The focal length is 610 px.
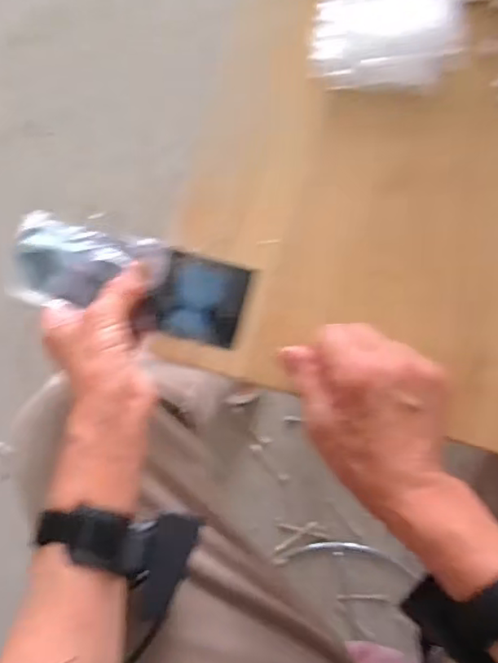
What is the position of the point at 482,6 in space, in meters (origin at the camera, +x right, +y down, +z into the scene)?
(0.150, -0.209, 0.451)

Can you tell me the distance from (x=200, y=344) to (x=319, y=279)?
0.316ft

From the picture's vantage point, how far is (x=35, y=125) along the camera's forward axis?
3.559 ft

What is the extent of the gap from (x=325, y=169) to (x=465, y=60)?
106mm

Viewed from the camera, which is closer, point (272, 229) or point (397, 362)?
point (397, 362)

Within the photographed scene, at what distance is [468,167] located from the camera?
1.426 ft

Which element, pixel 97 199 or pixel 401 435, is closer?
pixel 401 435

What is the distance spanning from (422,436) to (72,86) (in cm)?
96.9

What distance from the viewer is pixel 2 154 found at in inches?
42.11

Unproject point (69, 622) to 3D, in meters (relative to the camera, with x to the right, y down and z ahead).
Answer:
(-0.101, 0.164, 0.315)

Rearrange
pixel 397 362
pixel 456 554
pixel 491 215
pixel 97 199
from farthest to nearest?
1. pixel 97 199
2. pixel 491 215
3. pixel 397 362
4. pixel 456 554

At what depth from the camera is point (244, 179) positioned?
1.499 ft

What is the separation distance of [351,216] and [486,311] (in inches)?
4.40

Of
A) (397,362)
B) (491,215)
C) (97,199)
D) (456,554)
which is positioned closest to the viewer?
(456,554)

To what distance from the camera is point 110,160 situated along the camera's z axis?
1091 mm

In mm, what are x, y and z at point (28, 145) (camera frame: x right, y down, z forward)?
(-385, -316, 1080)

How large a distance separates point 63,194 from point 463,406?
0.859m

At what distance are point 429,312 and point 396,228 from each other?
62mm

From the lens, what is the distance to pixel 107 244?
457 millimetres

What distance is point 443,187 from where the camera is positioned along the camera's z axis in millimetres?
437

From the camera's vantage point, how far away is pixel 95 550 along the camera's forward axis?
33.7 cm

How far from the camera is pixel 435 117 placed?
0.438 m

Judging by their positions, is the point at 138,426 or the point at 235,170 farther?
the point at 235,170
